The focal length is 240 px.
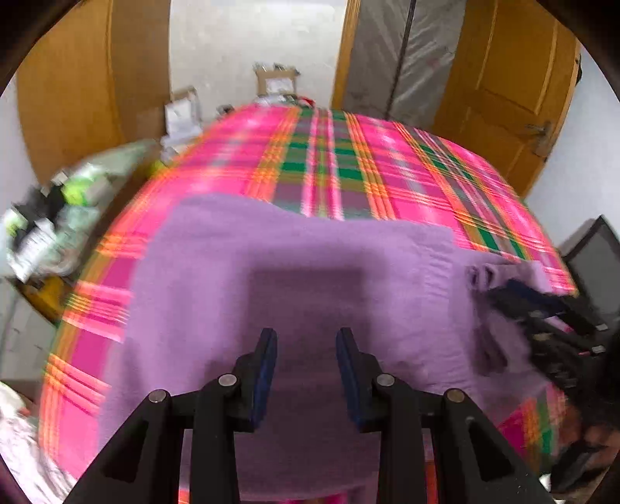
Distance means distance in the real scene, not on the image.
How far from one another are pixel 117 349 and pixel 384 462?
0.588 feet

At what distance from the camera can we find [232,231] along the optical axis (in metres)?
0.16

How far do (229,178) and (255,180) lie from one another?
0.107 ft

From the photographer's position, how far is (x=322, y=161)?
31.0cm

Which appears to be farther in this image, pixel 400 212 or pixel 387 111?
pixel 387 111

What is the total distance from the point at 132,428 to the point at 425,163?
48.9 centimetres

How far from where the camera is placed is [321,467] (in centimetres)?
9.6

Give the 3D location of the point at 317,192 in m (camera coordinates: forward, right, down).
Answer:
(0.258, 0.012, -0.090)

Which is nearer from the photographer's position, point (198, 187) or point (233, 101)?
point (198, 187)

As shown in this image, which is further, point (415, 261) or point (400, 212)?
point (400, 212)

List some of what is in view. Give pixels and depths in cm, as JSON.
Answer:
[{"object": "pink plaid bedcover", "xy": [388, 163], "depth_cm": 33.7}, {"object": "purple sweater", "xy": [295, 271], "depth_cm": 15.0}]

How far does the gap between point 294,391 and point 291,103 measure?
121.0 cm

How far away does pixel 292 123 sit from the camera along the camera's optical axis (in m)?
0.41

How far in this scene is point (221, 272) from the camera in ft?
0.48

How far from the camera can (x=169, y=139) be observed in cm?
100.3

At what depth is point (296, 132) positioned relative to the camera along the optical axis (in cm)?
37.8

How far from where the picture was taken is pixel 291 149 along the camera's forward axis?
0.33m

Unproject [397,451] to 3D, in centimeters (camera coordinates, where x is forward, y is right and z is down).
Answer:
(4.4, 2.3, 4.5)
